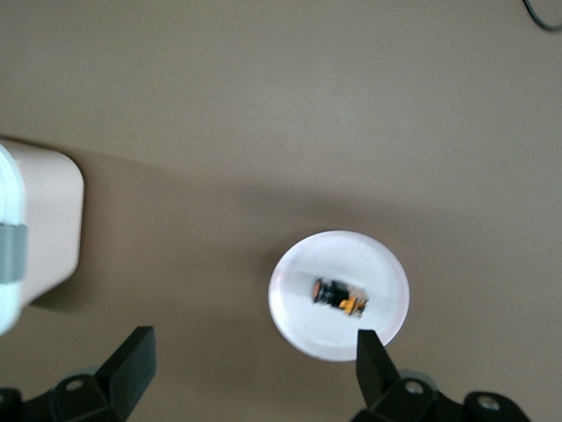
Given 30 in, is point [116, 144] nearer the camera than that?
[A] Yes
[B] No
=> [A]
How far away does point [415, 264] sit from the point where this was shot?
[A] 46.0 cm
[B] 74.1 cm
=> [A]
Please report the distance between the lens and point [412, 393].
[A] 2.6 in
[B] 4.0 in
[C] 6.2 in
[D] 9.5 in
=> [B]
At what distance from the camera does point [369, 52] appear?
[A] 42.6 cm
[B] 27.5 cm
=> [A]
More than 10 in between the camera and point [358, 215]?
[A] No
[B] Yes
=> [B]
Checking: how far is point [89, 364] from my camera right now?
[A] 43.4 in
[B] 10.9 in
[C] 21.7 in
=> [C]
